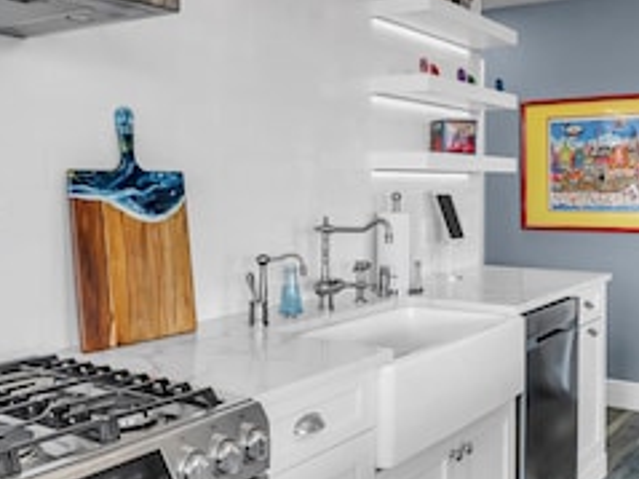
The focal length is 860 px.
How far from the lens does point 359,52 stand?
3.30 meters

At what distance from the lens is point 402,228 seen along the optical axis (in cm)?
329

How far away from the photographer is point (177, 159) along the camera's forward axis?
245 centimetres

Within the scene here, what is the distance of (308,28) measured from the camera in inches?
118

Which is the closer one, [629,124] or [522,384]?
[522,384]

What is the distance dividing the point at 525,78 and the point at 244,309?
11.7 feet

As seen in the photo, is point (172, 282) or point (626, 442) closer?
point (172, 282)

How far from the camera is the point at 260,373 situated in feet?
6.35

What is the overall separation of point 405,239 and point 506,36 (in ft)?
4.11

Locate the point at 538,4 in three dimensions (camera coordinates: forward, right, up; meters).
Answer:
(5.58, 1.45, 1.56)

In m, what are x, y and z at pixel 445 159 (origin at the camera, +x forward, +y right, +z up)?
(3.52, 0.52, 0.34)

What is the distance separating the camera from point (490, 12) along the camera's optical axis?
578cm

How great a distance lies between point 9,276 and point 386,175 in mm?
1810

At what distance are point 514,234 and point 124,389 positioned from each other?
4.37 m

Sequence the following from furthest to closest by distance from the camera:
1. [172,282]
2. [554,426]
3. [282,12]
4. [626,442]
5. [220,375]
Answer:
[626,442] → [554,426] → [282,12] → [172,282] → [220,375]

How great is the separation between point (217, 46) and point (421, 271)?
60.0 inches

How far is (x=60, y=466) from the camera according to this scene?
130cm

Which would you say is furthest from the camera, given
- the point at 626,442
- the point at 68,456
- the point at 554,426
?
the point at 626,442

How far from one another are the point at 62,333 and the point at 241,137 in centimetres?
88

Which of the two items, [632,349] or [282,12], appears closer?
[282,12]

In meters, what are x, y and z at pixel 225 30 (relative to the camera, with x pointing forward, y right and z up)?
(2.62, -0.29, 0.65)

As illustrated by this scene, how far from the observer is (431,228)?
387 cm

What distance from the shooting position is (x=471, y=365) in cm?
261
